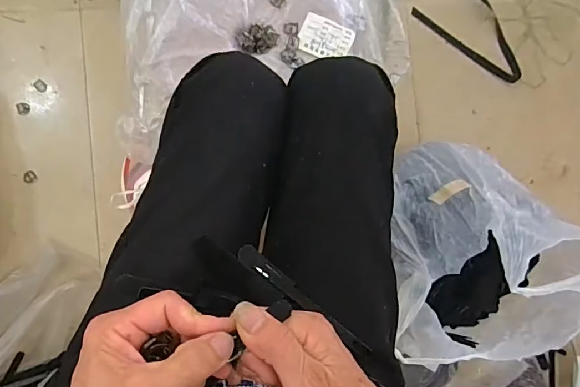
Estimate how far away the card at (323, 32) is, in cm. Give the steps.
Opposite edges: (299, 28), (350, 50)
True span ~ 7.8 cm
Span in pixels = sqrt((350 - 299)**2 + (50 - 28)**2) = 56 px
Focal length ~ 430 px
Depth = focal length * true span / span in pixels = 430 * 7.8 / 56 = 59.9 cm
